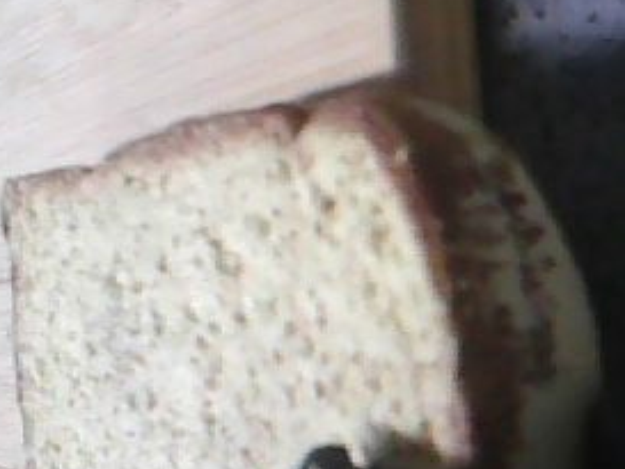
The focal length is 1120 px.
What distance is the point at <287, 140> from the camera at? 14cm
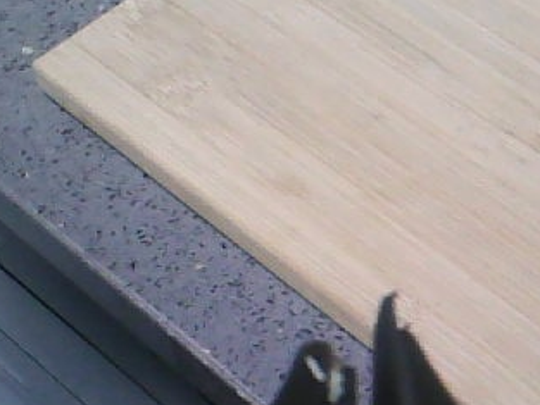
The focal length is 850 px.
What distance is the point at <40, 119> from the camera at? 37cm
